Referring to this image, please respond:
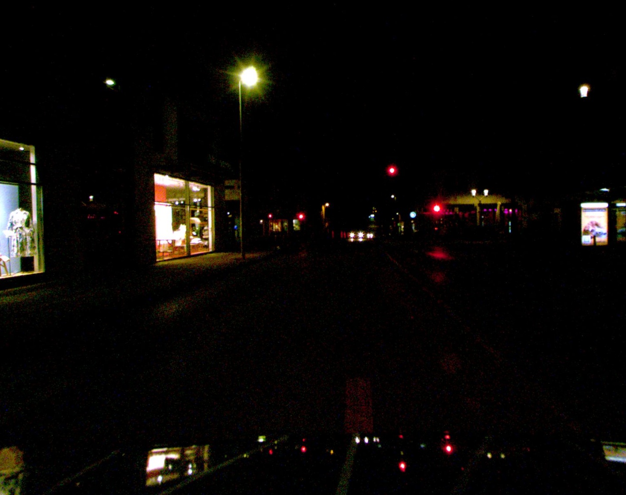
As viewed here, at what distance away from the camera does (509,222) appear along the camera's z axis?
32.6 metres

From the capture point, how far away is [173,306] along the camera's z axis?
9014mm

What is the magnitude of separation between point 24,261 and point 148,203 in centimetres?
541

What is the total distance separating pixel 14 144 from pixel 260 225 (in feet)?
146

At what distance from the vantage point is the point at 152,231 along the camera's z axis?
16164 mm

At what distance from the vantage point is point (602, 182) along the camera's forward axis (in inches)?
1296

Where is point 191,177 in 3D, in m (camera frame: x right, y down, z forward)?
(-5.24, -3.14, 18.58)

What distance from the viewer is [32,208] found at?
11.2 m

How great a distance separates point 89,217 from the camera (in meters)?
15.3

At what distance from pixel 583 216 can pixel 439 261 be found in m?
6.88

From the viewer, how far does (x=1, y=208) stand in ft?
36.1

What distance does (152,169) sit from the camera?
16.0 meters

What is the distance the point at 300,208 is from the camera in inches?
2100

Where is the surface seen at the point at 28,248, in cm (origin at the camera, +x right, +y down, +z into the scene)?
(-697, -1, 1094)

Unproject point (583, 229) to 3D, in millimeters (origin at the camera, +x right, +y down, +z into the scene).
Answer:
(12042, -779, 16326)
